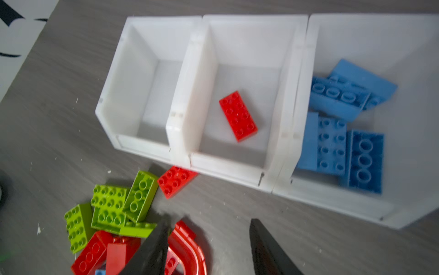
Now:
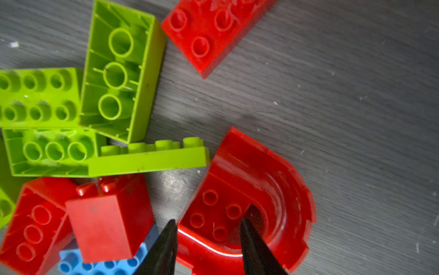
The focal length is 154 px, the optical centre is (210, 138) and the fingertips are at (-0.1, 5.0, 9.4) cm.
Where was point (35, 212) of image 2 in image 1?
[94, 246]
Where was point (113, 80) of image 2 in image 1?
[137, 196]
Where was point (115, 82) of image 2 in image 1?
[138, 197]
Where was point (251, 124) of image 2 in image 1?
[189, 220]
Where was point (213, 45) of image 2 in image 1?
[171, 190]
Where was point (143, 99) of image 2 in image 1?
[146, 205]
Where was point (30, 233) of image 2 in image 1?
[88, 256]
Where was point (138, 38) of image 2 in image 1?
[148, 184]
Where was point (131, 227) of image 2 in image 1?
[127, 262]
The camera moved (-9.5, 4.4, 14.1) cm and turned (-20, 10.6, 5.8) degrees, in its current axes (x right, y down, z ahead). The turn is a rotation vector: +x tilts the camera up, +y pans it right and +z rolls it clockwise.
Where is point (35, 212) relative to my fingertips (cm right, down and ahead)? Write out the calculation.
Same point in image 1: (94, 246)
Lens distortion: small, but non-square pixels can throw off triangulation
Estimated depth ≈ 10.0 cm
Right of the camera ≈ -11.4 cm
Down from the camera ≈ 4.5 cm
Offset = (right, down, depth) − fingertips = (-11.4, 4.5, 10.0) − (-0.1, 5.0, 9.4) = (-11.3, -0.5, 0.6) cm
Between the fingers? no
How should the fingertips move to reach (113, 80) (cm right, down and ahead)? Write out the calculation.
Same point in image 1: (137, 196)
Lens distortion: small, but non-square pixels can throw off triangulation
Estimated depth ≈ 8.6 cm
Right of the camera ≈ -5.5 cm
Down from the camera ≈ -3.1 cm
Offset = (right, down, depth) − fingertips = (-5.5, -3.1, 8.6) − (-0.1, 5.0, 9.4) = (-5.4, -8.1, -0.8) cm
Between the fingers? no
